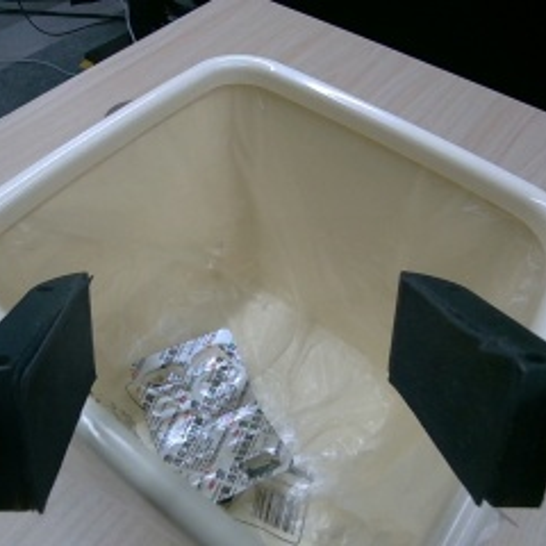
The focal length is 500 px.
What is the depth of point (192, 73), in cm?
19.7
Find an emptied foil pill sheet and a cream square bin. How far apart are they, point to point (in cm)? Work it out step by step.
Emptied foil pill sheet: at (214, 437), depth ≈ 25.6 cm
Cream square bin: at (244, 203), depth ≈ 26.0 cm
Gap in the image plane ≈ 12.3 cm
Depth gap = 26.0 − 25.6 = 0.4 cm
Straight-line distance = √(gap in the image plane² + depth gap²) = √(12.3² + 0.4²) = 12.3 cm
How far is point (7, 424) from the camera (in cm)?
6.7
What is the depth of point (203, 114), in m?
0.213
